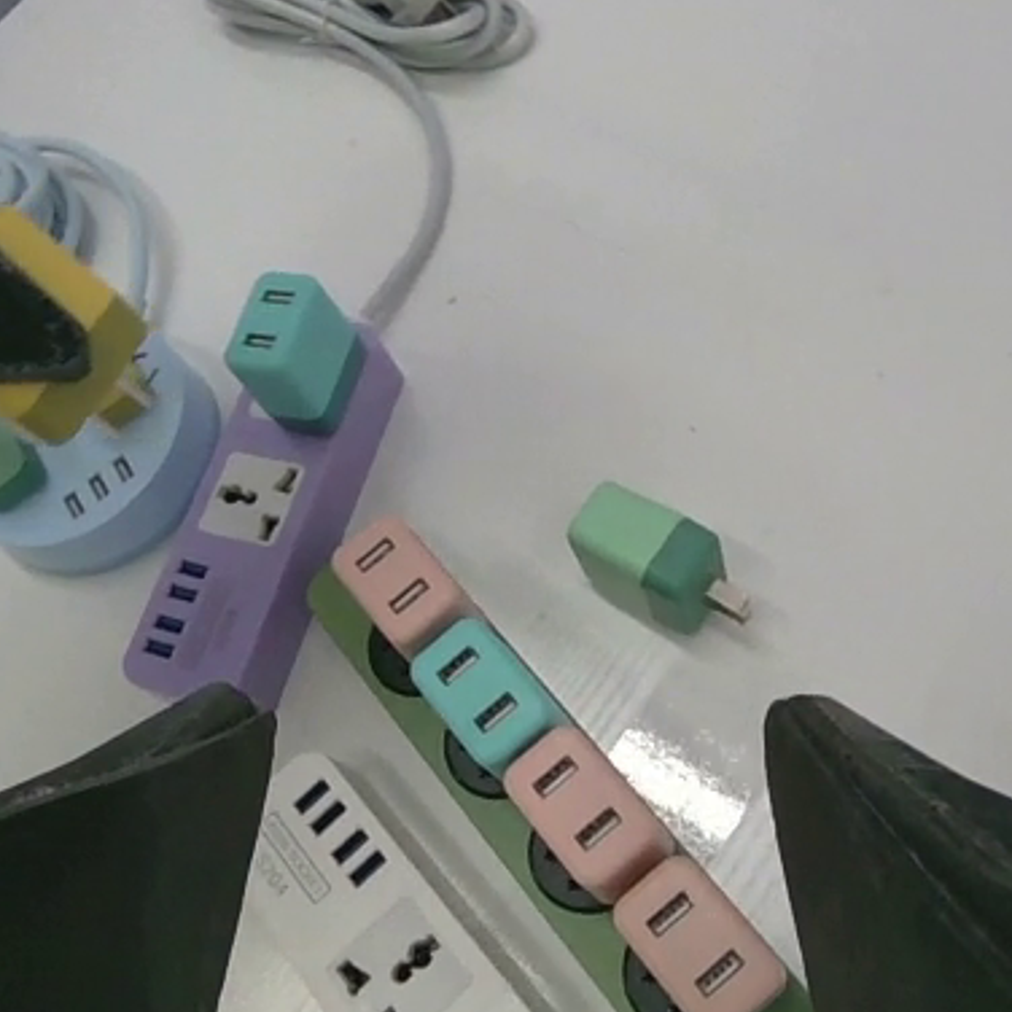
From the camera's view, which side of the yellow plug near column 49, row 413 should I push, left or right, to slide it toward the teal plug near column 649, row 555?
Left
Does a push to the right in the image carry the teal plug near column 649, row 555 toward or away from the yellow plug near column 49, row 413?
Away from
